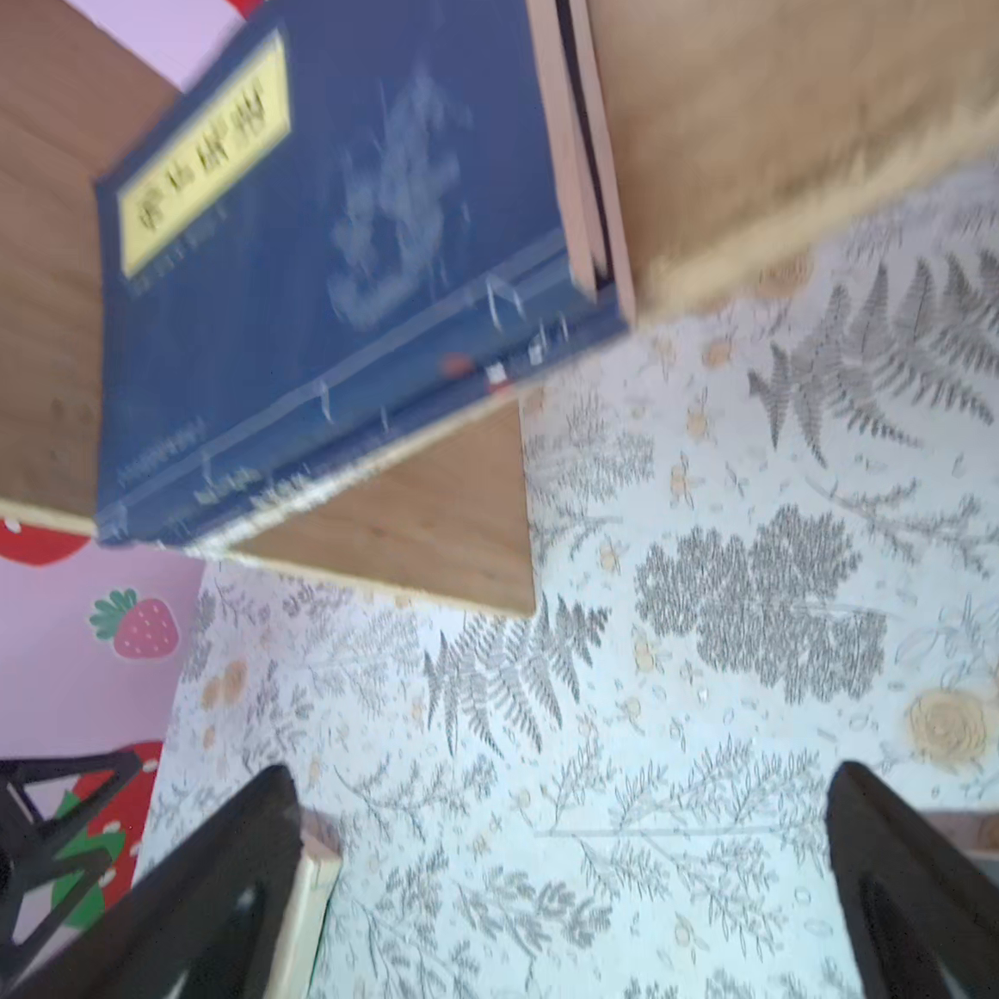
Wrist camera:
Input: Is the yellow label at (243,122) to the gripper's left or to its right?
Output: Left
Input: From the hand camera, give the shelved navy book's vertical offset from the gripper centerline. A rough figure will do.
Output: Up 6cm
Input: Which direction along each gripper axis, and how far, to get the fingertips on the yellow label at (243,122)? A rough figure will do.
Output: Left 10cm, then up 10cm, then forward 14cm
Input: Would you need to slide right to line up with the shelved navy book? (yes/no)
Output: No
